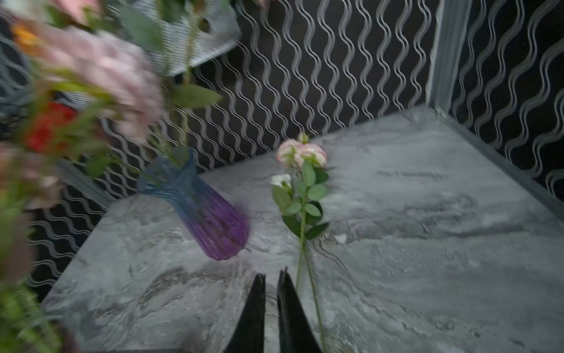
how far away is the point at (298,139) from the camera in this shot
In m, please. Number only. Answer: 0.642
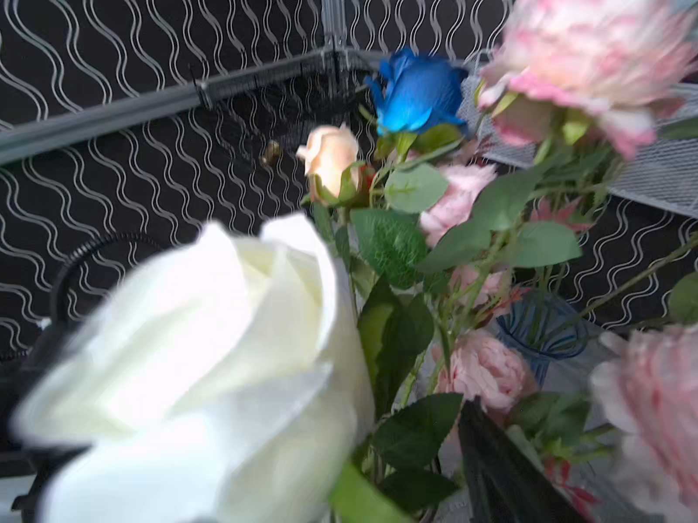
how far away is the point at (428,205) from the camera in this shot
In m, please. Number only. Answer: 0.167
